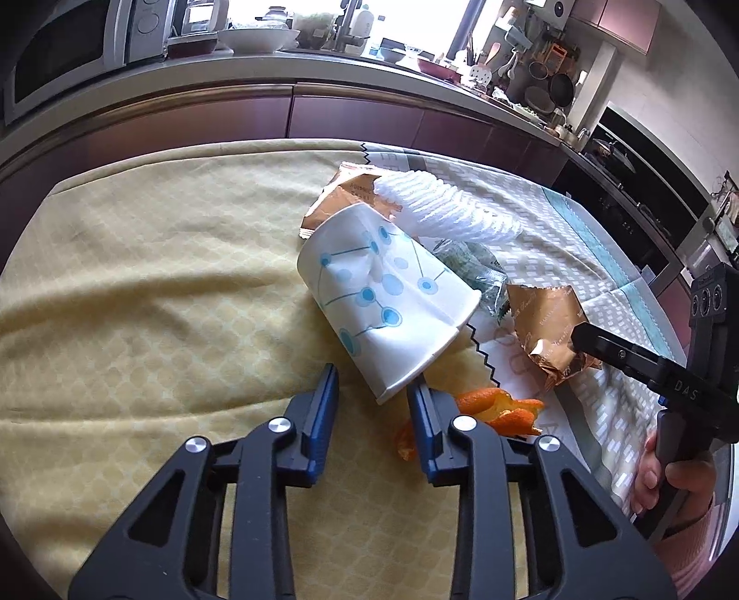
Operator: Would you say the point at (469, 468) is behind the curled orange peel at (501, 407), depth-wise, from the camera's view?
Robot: No.
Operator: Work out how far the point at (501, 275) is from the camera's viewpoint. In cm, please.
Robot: 17.9 centimeters.
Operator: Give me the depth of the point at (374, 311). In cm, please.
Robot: 11.0 centimeters.
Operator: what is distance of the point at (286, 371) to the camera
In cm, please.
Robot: 12.2 centimeters.
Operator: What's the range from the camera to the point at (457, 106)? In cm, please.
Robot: 61.0 centimeters.
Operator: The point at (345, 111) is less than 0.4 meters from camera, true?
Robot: No.
